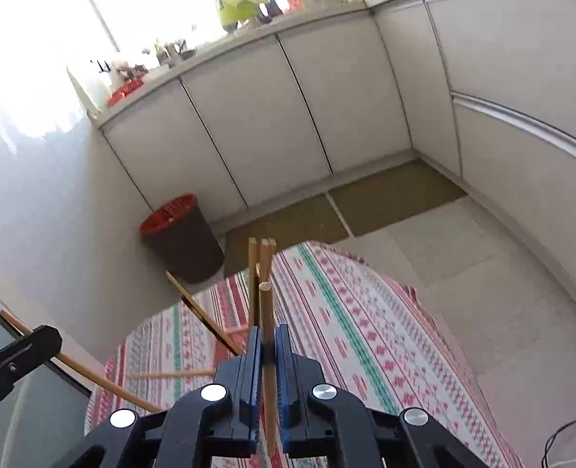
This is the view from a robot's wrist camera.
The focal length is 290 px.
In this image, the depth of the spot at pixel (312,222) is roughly 118.6 centimetres.
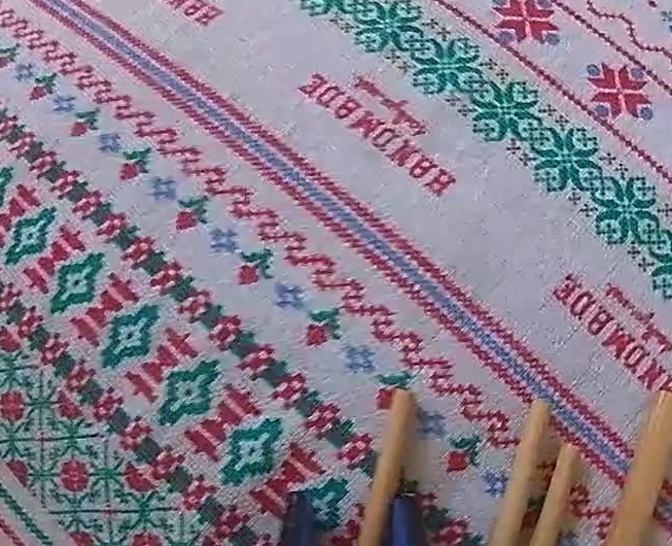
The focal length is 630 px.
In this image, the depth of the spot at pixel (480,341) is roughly 12.0 centimetres.
